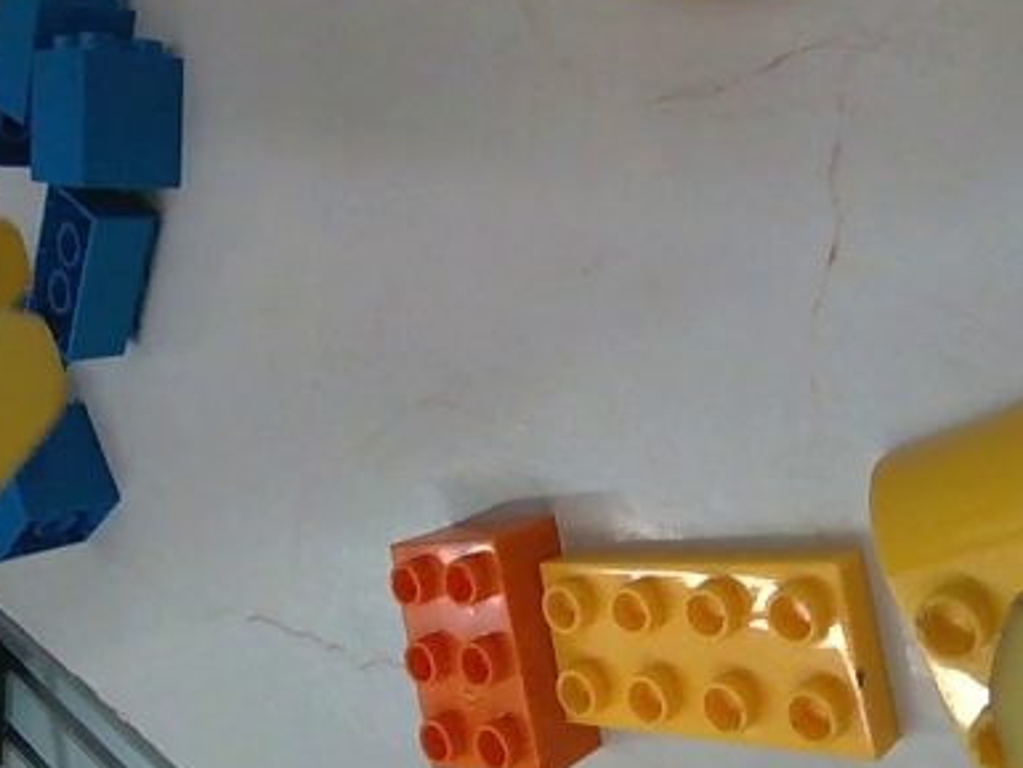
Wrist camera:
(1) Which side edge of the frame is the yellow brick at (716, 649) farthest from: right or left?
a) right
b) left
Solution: b
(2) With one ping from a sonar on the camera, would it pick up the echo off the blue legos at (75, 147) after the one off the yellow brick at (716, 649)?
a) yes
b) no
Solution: a
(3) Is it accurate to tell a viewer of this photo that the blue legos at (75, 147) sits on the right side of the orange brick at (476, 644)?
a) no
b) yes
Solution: a
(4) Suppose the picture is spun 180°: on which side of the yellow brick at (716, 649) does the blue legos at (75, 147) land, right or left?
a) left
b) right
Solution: b
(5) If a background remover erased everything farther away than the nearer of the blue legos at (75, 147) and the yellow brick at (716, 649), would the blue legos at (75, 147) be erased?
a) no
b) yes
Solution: b
